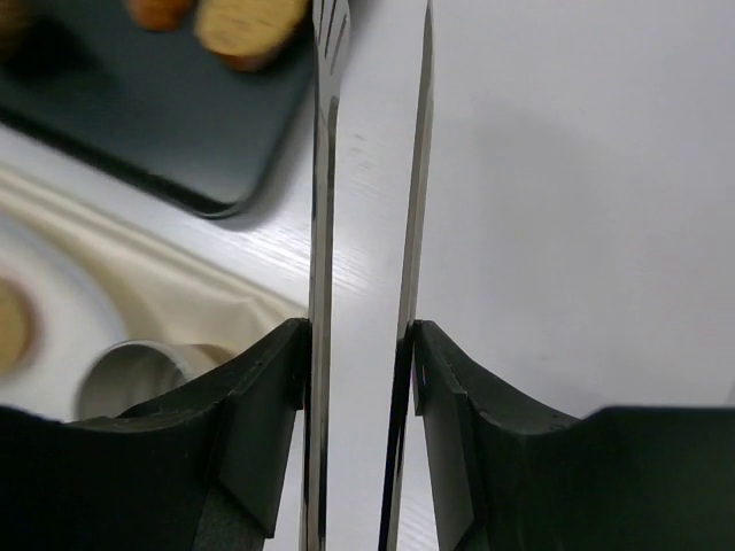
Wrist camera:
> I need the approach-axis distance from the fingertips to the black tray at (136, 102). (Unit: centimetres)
About 25.4 centimetres.
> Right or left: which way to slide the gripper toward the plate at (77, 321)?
Easy: left.
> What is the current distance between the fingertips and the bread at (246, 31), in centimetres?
Approximately 27.9 centimetres.
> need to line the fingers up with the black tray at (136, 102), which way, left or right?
I'm going with left.
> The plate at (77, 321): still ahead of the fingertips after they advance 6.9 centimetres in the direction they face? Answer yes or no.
yes
